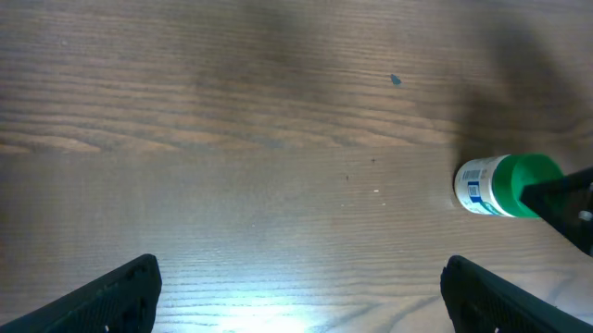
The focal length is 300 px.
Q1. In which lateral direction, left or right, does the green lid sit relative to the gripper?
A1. Right

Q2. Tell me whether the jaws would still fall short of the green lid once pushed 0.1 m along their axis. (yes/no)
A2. Yes

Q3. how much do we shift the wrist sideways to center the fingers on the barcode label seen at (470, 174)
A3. 0.197 m to the right

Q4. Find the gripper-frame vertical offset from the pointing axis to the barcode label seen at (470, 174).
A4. 0.087 m down

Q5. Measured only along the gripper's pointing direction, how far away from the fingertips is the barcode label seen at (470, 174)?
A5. 0.235 m

